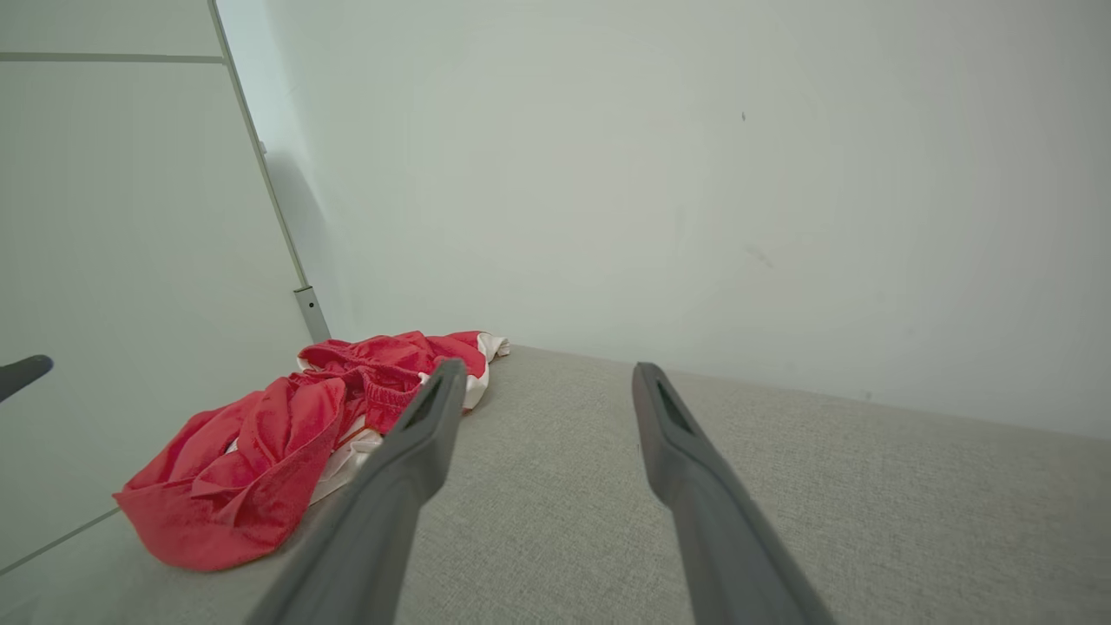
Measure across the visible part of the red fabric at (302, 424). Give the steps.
Physical size ≈ 30.8 cm
Endpoints: (151, 551), (414, 331)
Size in the image = sqrt((414 - 151)^2 + (551 - 331)^2) = 343 px
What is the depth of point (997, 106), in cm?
35.1
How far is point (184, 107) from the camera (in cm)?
82.6
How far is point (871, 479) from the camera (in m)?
0.244
